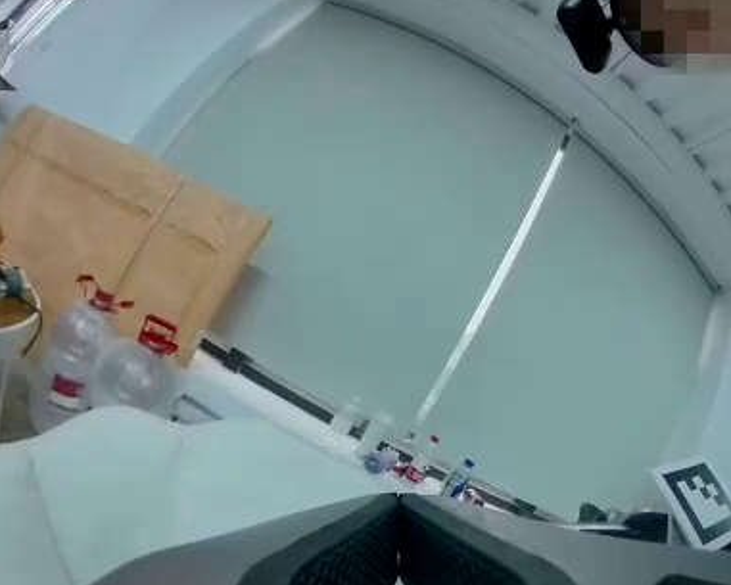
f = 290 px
What's the camera depth reading for point (x=578, y=325) (feet)? Leave out the unit.
Answer:
4.5
What's the 3D distance point (x=400, y=139) to point (x=288, y=167) (feet)? Leave out the unit.
Answer:
1.9
How much distance separates the camera from point (x=551, y=493) (feet)? Leave out the unit.
Answer:
3.9
